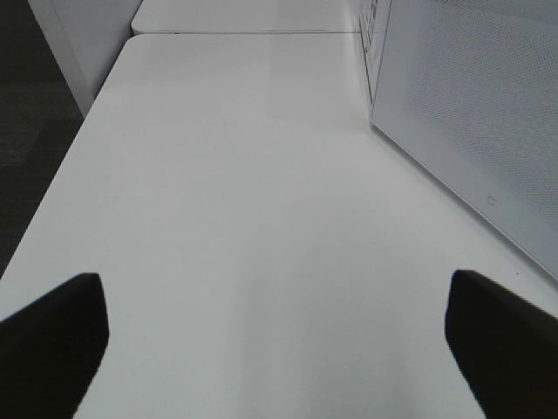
Estimate the camera's range to the surface at (290,59). Report lengths in centimeters.
The depth is 64.0 centimeters.
how far is the surface at (210,58) from the surface at (469,334) in real life
Report lengths in centimeters.
I get 61.0 centimeters.
How far away from the viewer does the surface at (210,58) sit in centimeters?
Estimated at 65.3 centimeters.
Let me know the depth of the surface at (484,248). Report lengths in centimeters.
I'd estimate 41.3 centimeters.
Which has the larger distance to the camera, the surface at (396,154) or the surface at (117,380)?
I think the surface at (396,154).
How far from the camera would you say the surface at (469,334) is in centimeters?
Looks like 11.0 centimeters.
The surface at (389,86) is less than 70 centimeters from camera, true?
Yes
I'm wondering how far the surface at (290,59) is from the surface at (389,86). Report lengths in centimeters.
Roughly 21.6 centimeters.
